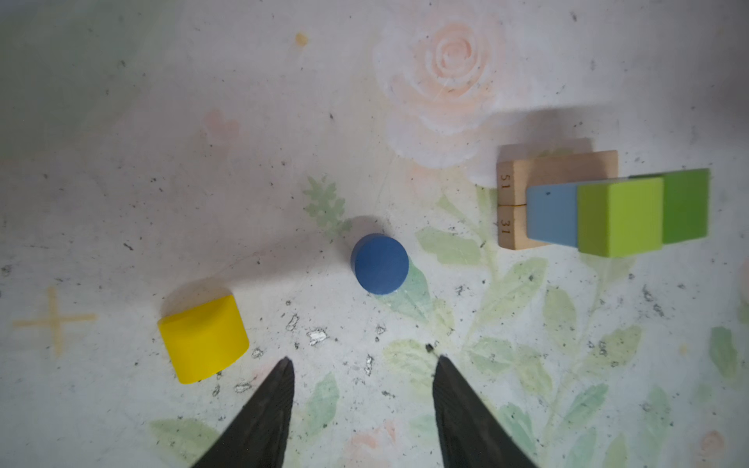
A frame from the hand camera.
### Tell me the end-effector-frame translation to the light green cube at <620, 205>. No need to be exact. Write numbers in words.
Right eleven centimetres, up five centimetres, forward four centimetres.

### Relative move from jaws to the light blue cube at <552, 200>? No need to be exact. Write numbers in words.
Right ten centimetres, up four centimetres, forward six centimetres.

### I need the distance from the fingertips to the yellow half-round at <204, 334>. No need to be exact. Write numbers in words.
Eight centimetres.

